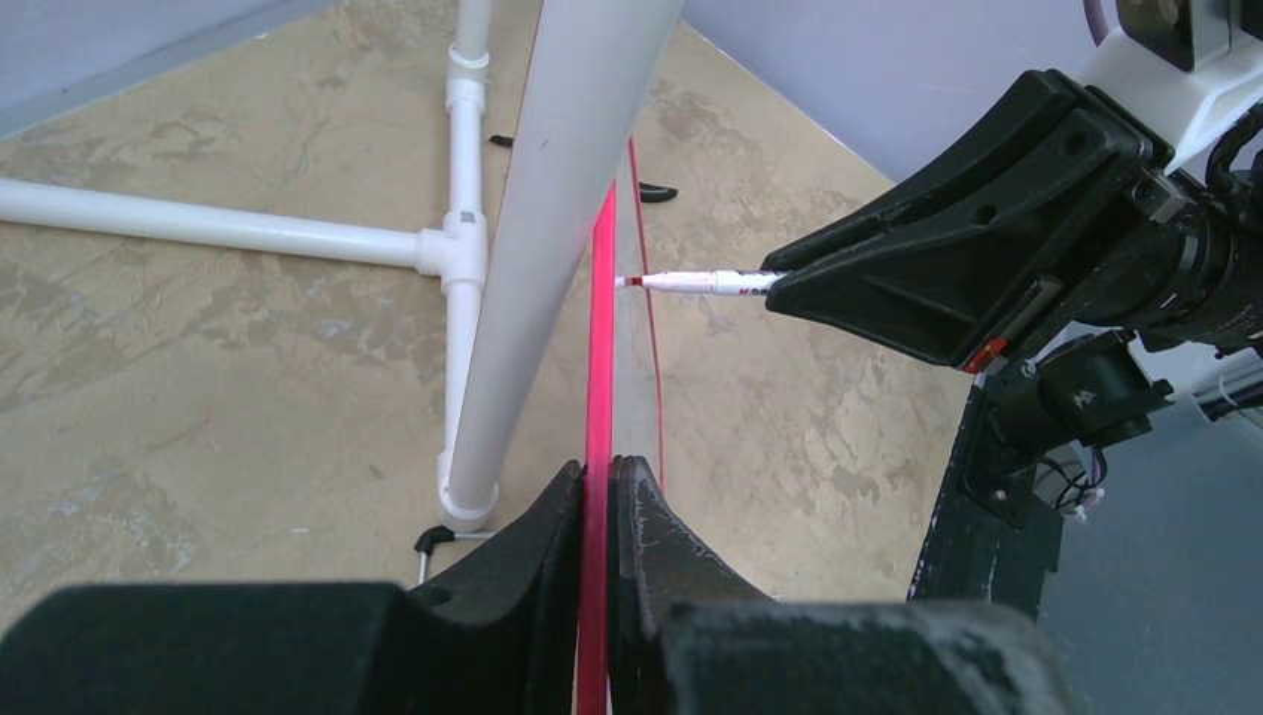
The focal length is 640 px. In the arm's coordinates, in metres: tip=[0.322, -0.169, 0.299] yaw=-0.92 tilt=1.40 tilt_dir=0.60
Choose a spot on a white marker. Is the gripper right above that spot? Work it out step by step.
White marker: pixel (681, 282)
Where the gripper would land: (475, 640)
Error right in the image ≈ 0.042 m
Error up in the image ≈ 0.101 m
Image right, in the arm's axes = (cos(yaw), sin(yaw)) = (cos(-0.92), sin(-0.92)) = (0.606, -0.796)
Image up, in the arm's axes = (-sin(yaw), cos(yaw)) = (0.796, 0.606)
Move = error right * image right + error up * image up = 0.042 * (0.606, -0.796) + 0.101 * (0.796, 0.606) = (0.106, 0.028) m
Target = tip + move = (0.322, -0.169) + (0.106, 0.028) = (0.428, -0.141) m
Distance to move = sqrt(0.106^2 + 0.028^2) = 0.110 m
Lined up (within 0.02 m)? 0.110 >= 0.02, so no
